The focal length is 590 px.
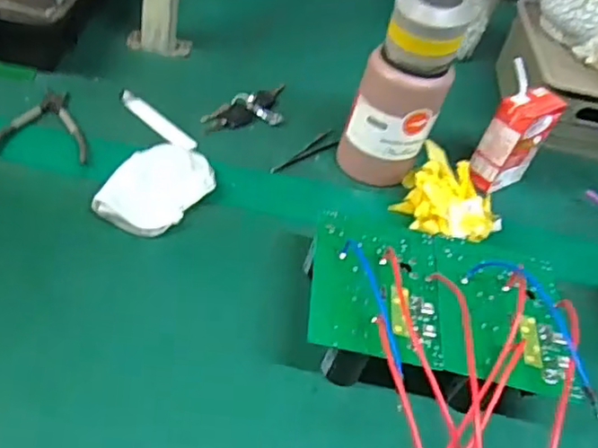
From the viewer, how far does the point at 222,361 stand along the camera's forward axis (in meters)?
0.493

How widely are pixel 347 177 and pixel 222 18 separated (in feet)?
1.255

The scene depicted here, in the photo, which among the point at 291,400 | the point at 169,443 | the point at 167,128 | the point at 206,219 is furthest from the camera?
the point at 167,128

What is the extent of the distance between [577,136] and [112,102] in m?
0.579

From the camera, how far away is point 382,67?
2.139ft

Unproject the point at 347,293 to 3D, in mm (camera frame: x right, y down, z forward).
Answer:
(38, 60, 512)

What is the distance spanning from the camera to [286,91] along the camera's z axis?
81.9 cm

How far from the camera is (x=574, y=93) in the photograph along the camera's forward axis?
791mm

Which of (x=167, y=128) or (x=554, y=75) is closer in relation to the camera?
(x=167, y=128)

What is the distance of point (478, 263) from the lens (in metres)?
0.561

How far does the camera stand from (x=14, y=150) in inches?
24.42

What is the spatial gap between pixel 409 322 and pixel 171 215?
254mm

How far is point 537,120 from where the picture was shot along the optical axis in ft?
2.402

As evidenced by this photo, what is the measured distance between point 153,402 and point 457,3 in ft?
1.521

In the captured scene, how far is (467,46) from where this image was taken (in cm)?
97.2

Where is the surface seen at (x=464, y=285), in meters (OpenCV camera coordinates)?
(0.141, 0.057, 0.553)

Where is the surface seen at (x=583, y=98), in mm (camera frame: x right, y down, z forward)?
(327, -143, 797)

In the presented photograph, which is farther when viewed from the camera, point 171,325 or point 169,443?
point 171,325

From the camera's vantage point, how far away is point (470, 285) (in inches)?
21.75

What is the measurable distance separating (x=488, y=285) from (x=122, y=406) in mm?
338

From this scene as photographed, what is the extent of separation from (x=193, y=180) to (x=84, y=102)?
0.201 meters

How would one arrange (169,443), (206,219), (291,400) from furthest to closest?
(206,219) → (291,400) → (169,443)

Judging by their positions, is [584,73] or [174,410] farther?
[584,73]
